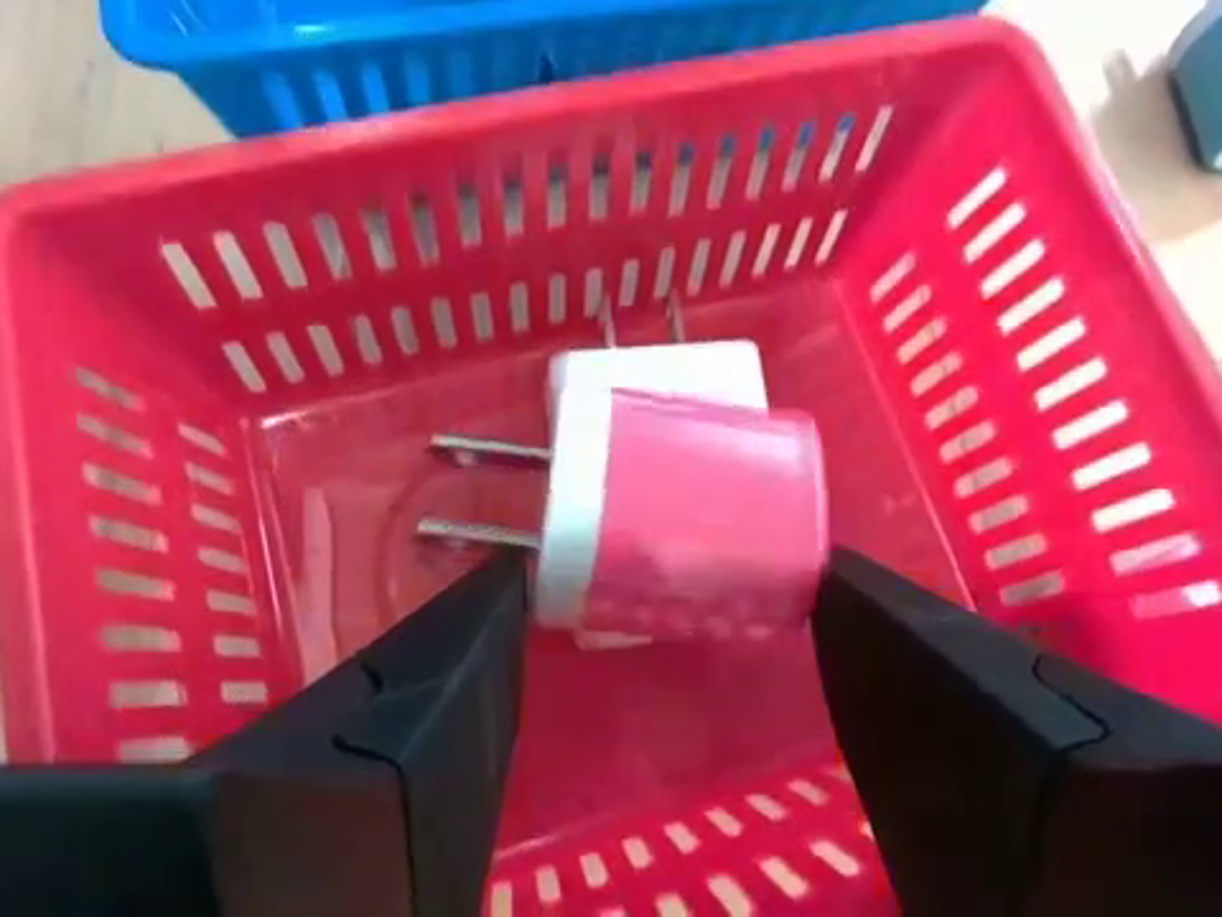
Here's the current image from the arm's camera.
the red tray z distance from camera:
11.7 centimeters
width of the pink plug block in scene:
3.6 centimeters
